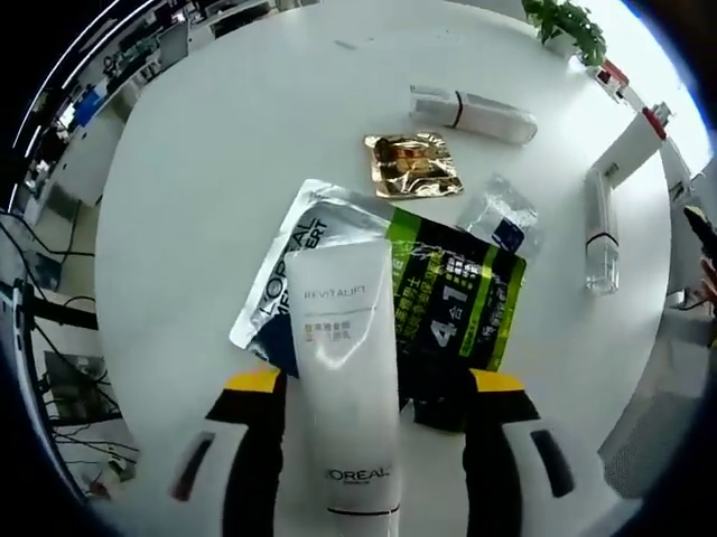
Query: Determine the distance from the green-black sachet @ [459, 295] to the silver sachet @ [280, 279].
Result: 4.2 in
Query: Estimate the camera's range to the gold sachet @ [413, 165].
Result: 6.2 in
Query: Can you measure the round white table @ [223, 147] to the spot at pixel [515, 371]?
Result: 11.8 in
Query: Calculate the distance from the spot at pixel [270, 83] to the gold sachet @ [413, 165].
Result: 8.5 in
Query: Does the silver sachet @ [280, 279] sit beyond the 9.5 in mark from the camera? (yes/no)
Result: no
Query: Say how far the spot at pixel [283, 350] is from the spot at pixel [382, 95].
Result: 9.2 in
